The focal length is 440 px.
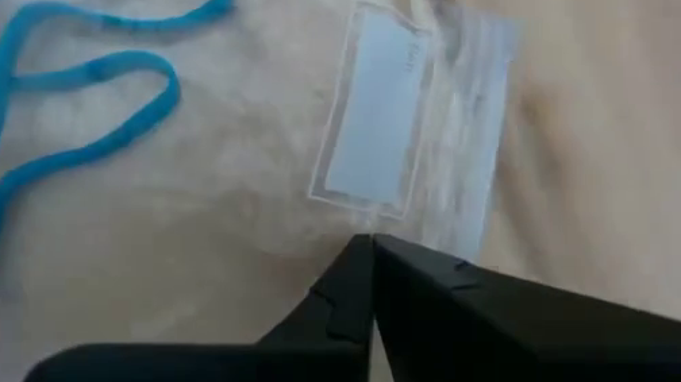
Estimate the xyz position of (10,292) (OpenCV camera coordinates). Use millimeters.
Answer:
(-70, 21, 90)

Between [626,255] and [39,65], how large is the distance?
0.16m

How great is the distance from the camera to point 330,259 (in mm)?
107

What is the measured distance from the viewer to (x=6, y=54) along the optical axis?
0.289 feet

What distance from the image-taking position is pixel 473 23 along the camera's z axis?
0.12 m

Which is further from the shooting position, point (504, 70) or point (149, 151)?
point (504, 70)

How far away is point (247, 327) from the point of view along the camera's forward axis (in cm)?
10.3

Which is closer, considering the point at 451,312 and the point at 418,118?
the point at 451,312

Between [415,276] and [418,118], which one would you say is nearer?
[415,276]

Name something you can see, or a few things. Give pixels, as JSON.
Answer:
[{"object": "blue rubber bands", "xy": [43, 81]}]

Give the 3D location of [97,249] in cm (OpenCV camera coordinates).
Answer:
(-5.3, 1.3, 9.4)

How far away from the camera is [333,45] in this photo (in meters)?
0.11

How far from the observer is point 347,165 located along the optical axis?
10.8 centimetres

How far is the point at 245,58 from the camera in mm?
101

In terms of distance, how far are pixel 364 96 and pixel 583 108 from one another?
65 mm

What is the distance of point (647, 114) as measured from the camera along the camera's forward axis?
130 millimetres

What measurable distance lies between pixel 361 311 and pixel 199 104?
2.41 inches

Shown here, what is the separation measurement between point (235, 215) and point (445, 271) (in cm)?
5.0
